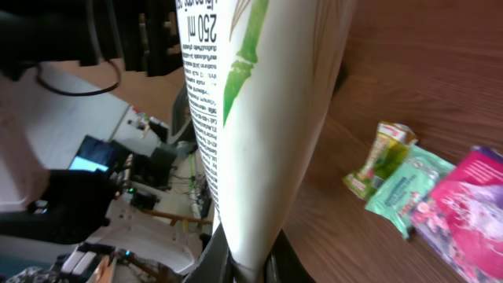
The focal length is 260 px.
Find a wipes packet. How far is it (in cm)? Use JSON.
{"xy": [423, 169], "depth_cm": 36.8}
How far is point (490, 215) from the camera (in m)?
0.262
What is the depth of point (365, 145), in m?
0.497
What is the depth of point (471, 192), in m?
0.284
